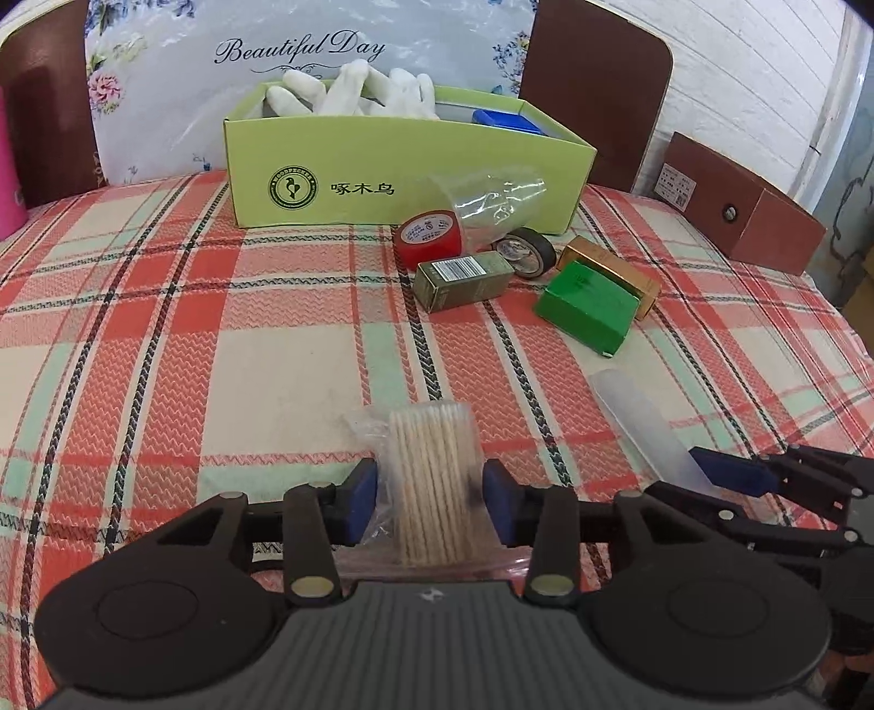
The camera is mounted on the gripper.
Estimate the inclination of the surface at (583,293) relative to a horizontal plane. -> ~1°
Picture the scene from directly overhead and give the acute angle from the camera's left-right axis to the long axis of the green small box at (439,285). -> ~31°
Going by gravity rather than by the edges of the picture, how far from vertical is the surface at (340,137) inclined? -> ~2°
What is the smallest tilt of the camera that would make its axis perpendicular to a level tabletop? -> ~43°
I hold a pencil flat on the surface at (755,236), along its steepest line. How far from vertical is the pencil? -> ~1°
